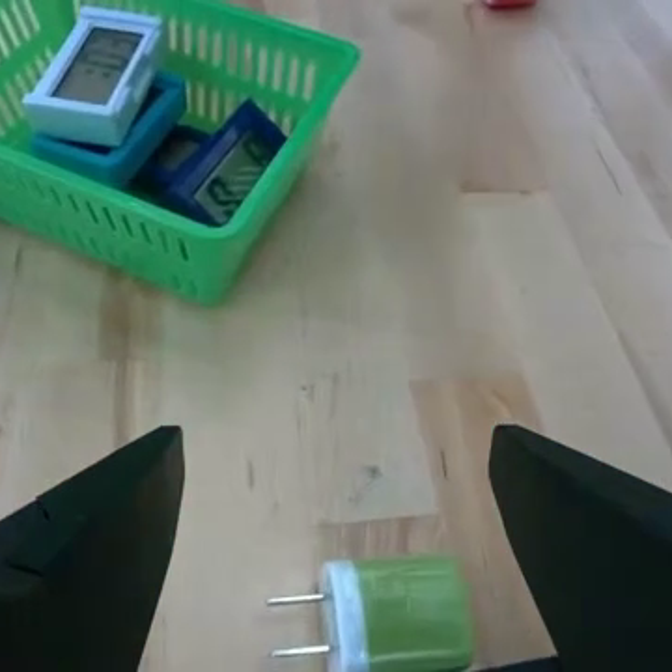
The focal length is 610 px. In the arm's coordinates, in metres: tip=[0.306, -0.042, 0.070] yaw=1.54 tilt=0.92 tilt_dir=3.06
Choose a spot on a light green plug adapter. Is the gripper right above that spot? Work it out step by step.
Light green plug adapter: at (396, 598)
Going straight down, the gripper lands at: (304, 557)
Gap right in the picture ≈ 0.019 m
Gap up in the picture ≈ -0.015 m
Picture right, in the arm's axes = (cos(yaw), sin(yaw)) = (cos(1.54), sin(1.54)) = (0.031, 1.000)
Picture up, in the arm's axes = (-sin(yaw), cos(yaw)) = (-1.000, 0.031)
Move = gap right × picture right + gap up × picture up = 0.019 × (0.031, 1.000) + (-0.015) × (-1.000, 0.031) = (0.016, 0.019) m
Goal = tip + move = (0.306, -0.042) + (0.016, 0.019) = (0.322, -0.023) m
Distance to move = √(0.016² + 0.019²) = 0.025 m
Lined up (within 0.02 m)? 0.025 ≥ 0.02, so no
